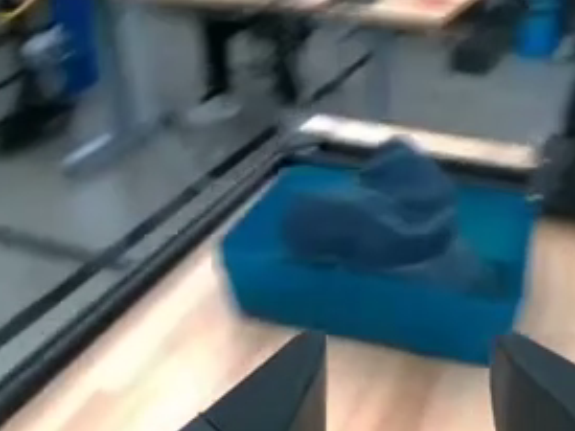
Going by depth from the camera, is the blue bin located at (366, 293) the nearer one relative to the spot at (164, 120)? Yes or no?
yes

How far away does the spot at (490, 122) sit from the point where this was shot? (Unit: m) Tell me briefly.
3.14 m or so.

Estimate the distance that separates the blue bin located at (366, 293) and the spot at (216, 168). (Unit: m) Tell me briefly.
2.44 m

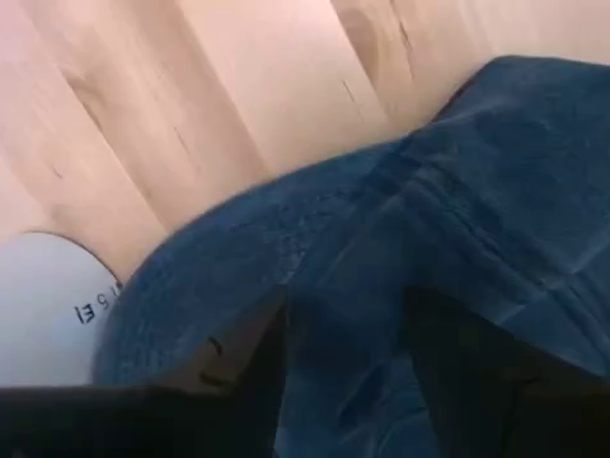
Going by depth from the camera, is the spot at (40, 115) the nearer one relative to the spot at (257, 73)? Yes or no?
no

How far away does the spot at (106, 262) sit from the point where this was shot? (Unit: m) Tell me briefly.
0.17 m or so.

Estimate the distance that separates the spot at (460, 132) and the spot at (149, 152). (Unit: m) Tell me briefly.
0.11 m

